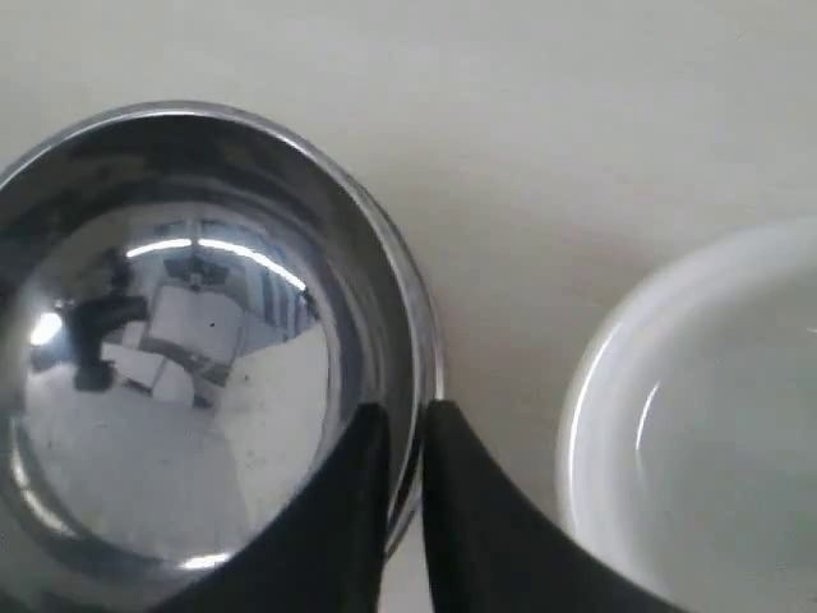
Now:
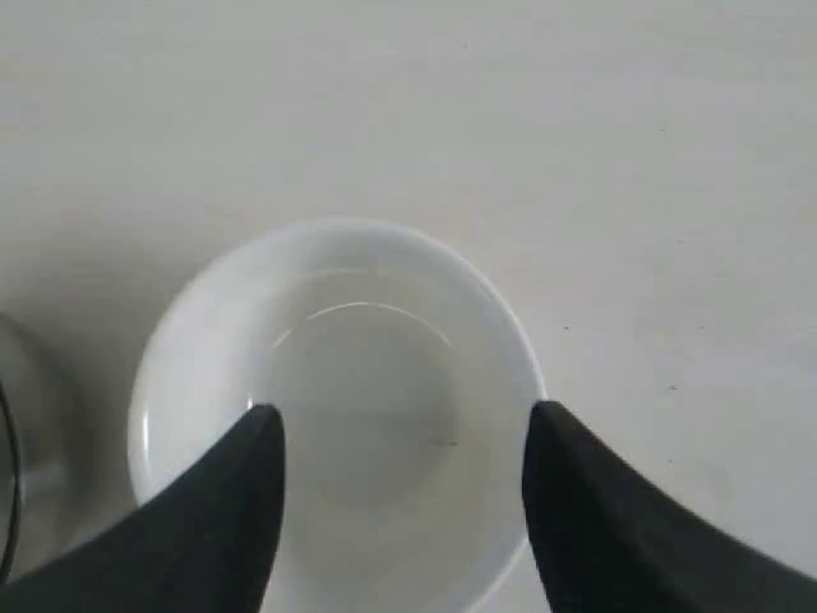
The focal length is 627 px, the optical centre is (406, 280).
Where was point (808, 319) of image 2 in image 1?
out of view
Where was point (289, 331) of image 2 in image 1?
[682, 337]
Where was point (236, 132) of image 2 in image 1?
[661, 85]
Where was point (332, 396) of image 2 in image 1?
[724, 432]
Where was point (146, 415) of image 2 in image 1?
[579, 400]
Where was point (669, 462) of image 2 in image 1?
out of view
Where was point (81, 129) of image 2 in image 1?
[463, 39]
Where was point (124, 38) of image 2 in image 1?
out of view
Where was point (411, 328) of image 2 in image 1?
out of view
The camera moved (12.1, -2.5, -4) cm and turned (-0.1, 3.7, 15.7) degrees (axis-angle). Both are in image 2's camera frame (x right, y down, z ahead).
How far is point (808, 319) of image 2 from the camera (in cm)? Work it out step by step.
Same point in image 1: out of view, so can't triangulate
Depth ~ 21.5 cm
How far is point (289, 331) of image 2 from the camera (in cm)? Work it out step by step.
Same point in image 1: (682, 337)
Lens distortion: small
Without the rotation = (682, 337) rotated by (0.1, -3.7, -15.7) degrees = (640, 265)
Disparity in x = 640 - 289 = 351 px
Pixels from centre = 640 - 406 = 234 px
Depth = (focal length * move right - pixels from centre * move ahead) / disparity = (627 * 12.1 - 234 * (-4)) / 351 = (7586.7 - (-936)) / 351 = 8522.7 / 351 = 24.3 cm
